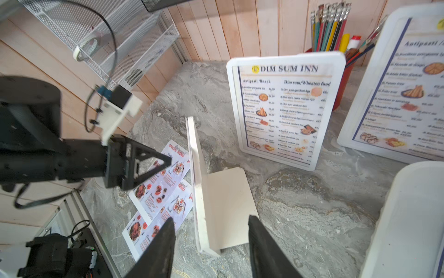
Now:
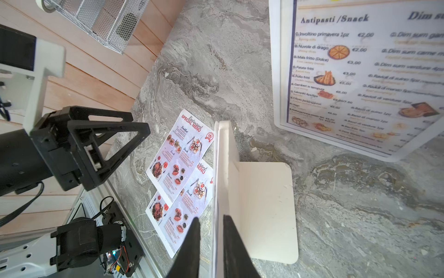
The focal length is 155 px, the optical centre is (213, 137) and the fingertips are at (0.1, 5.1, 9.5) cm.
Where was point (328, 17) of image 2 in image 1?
[254, 80]
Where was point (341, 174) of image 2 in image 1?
[284, 182]
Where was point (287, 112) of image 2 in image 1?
[246, 137]
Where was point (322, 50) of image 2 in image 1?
[255, 96]
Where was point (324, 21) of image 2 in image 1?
[253, 81]
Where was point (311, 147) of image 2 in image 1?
[265, 164]
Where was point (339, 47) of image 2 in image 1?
[263, 94]
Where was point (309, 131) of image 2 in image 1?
[262, 151]
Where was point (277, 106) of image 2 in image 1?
[239, 133]
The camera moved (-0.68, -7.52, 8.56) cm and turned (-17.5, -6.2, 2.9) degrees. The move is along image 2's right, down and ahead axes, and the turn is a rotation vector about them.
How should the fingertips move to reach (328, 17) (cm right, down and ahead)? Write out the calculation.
Same point in image 1: (254, 80)
Lens distortion: small
Without the rotation = (254, 80) rotated by (17.5, 6.2, -2.9) degrees = (278, 10)
Disparity in x = 278 − 328 = -50 px
Pixels from centre = 278 − 213 = 65 px
Depth = (focal length × move right − pixels from centre × move ahead) / disparity = (155 × (-0.68) − 65 × 8.56) / (-50) = (-105.4 − 556.4) / (-50) = -661.8 / (-50) = 13.2 cm
Right of the camera ≈ 9.9 cm
Down from the camera ≈ -9.5 cm
From the fingertips = (right, down, depth) − fingertips = (9.9, -9.5, 13.2) − (0.1, 5.1, 9.5) = (9.8, -14.6, 3.7) cm
Would the fingertips close on that exact spot? no
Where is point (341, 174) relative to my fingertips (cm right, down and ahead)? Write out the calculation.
Same point in image 1: (284, 182)
Lens distortion: small
Without the rotation = (284, 182) rotated by (17.5, 6.2, -2.9) degrees = (303, 130)
Disparity in y = 130 − 174 = -44 px
Pixels from centre = 130 − 137 = -7 px
Depth = (focal length × move down − pixels from centre × move ahead) / disparity = (155 × (-7.52) − (-7) × 8.56) / (-44) = (-1165.6 − (-59.92)) / (-44) = -1105.68 / (-44) = 25.1 cm
Right of the camera ≈ 20.8 cm
Down from the camera ≈ 5.7 cm
From the fingertips = (right, down, depth) − fingertips = (20.8, 5.7, 25.1) − (0.1, 5.1, 9.5) = (20.7, 0.6, 15.6) cm
Would the fingertips close on that exact spot? no
